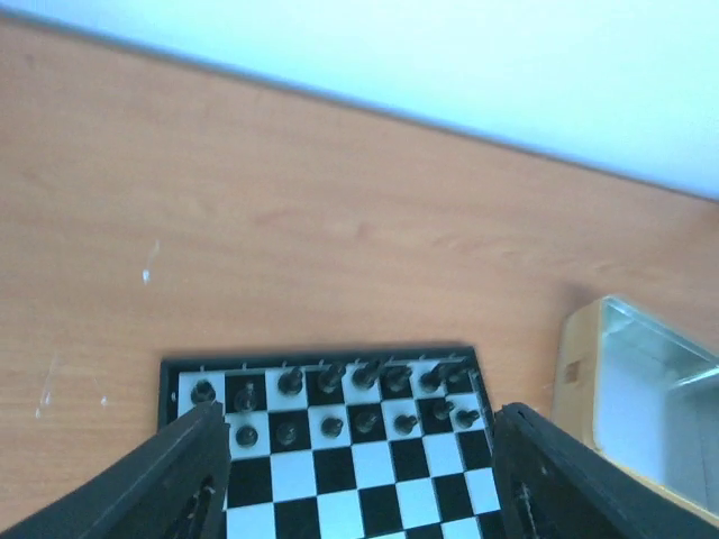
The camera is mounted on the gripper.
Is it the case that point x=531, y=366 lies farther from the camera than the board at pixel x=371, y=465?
yes

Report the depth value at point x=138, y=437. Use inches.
about 12 in

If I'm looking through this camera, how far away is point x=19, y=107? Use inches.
about 17 in

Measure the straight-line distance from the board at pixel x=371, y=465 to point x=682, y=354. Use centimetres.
about 40 cm

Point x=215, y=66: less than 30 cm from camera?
no

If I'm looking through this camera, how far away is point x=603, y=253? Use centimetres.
about 59 cm

